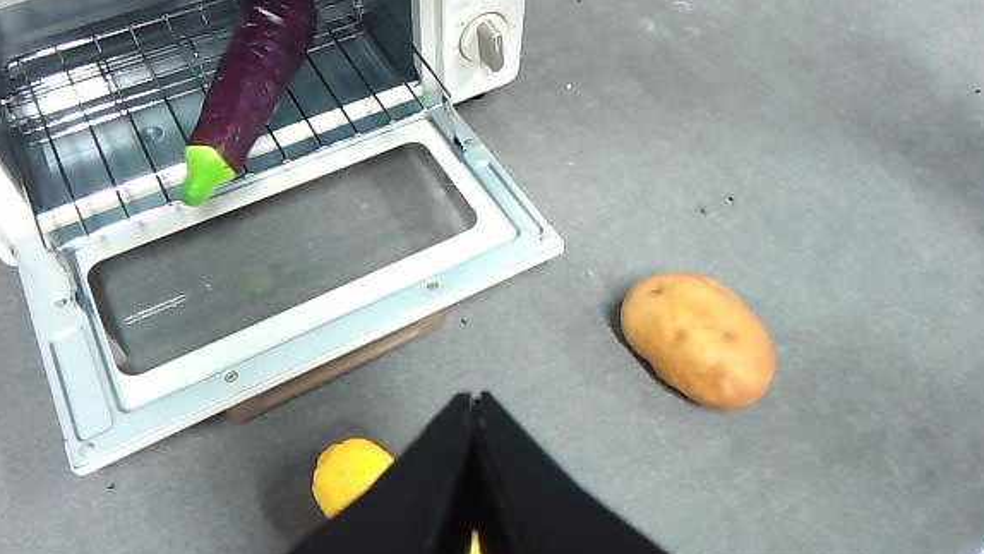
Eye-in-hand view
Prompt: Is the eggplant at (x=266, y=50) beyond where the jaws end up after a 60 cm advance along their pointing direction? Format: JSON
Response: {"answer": false}

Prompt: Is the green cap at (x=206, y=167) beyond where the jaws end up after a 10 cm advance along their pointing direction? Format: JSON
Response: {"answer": true}

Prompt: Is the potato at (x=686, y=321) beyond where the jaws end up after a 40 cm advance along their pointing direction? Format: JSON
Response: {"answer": false}

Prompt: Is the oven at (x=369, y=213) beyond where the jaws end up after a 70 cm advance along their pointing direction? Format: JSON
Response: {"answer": false}

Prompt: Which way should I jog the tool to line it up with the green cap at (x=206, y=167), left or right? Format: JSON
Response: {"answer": "left"}

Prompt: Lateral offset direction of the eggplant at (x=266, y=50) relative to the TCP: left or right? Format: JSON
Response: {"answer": "left"}

